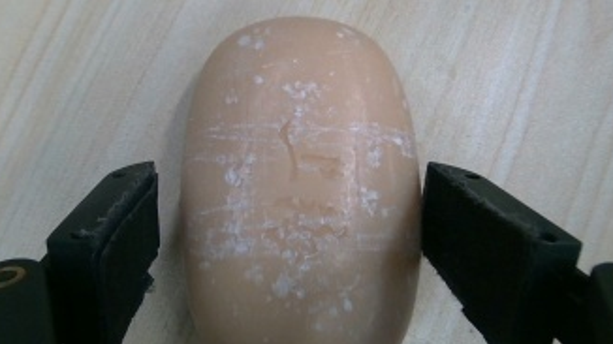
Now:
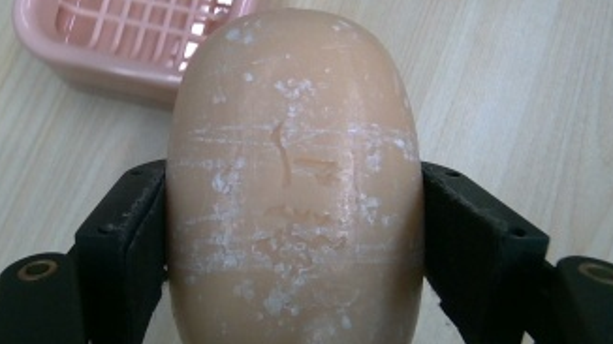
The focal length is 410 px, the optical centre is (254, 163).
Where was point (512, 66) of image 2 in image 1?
out of view
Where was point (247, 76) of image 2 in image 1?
moved
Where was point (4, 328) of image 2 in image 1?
on the gripper
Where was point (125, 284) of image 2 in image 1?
on the gripper
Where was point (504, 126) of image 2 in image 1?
out of view
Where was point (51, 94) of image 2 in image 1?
out of view
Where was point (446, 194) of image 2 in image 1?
on the gripper
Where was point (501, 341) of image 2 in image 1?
on the gripper
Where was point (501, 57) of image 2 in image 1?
out of view
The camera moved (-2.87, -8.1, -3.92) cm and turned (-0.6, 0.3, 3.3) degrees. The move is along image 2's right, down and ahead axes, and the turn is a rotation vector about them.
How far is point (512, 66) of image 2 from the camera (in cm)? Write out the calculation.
In image 1: out of view, so can't triangulate
Depth ≈ 17.4 cm
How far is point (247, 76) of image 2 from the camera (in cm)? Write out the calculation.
In image 1: it moved, so can't triangulate
Depth ≈ 7.9 cm
